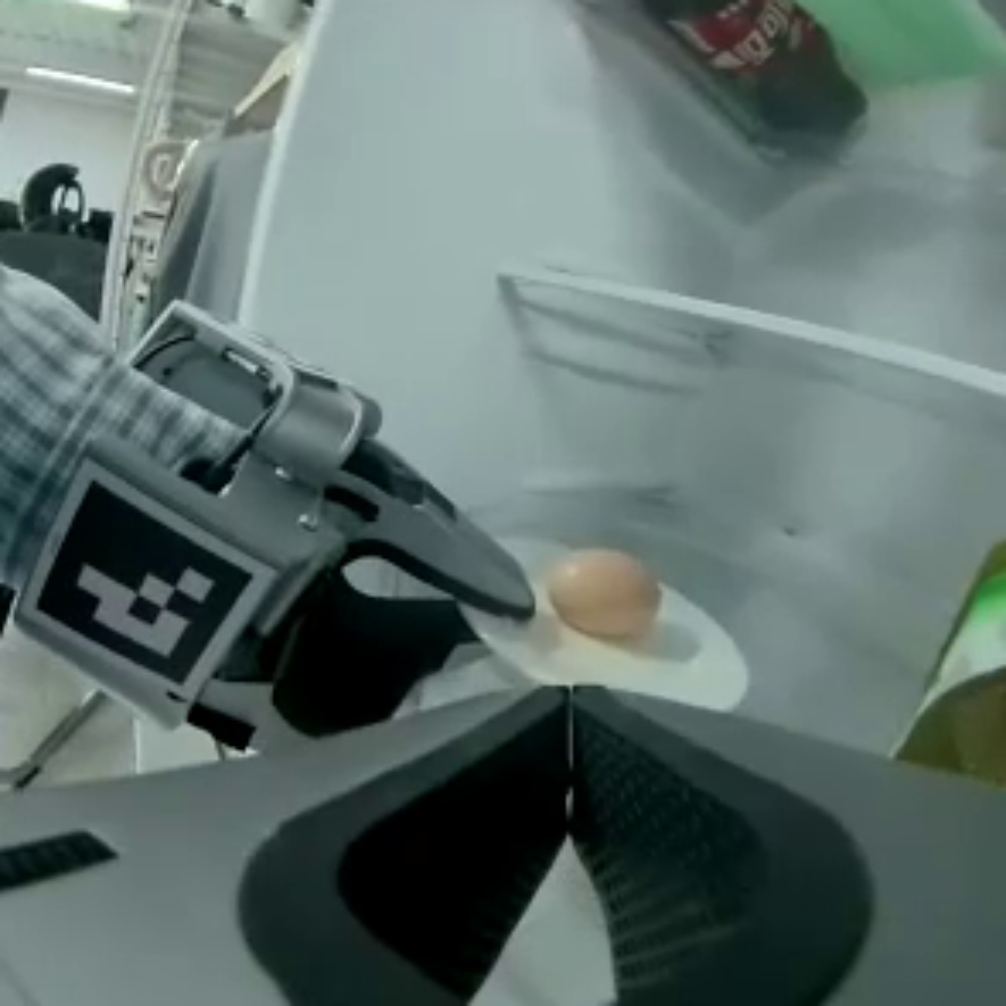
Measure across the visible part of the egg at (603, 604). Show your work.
True size ≈ 4.2 cm
Edges: (603, 550), (603, 639)
Size in pixels = 639 - 550 = 89 px
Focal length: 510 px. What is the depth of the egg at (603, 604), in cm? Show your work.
Depth = focal length × true size / size in pixels = 510 × 4.2 / 89 = 24.1 cm
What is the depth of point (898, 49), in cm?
23.0
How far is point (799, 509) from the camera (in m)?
0.456
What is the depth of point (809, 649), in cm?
37.9
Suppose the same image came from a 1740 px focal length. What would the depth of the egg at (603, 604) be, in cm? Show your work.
Depth = focal length × true size / size in pixels = 1740 × 4.2 / 89 = 82.1 cm
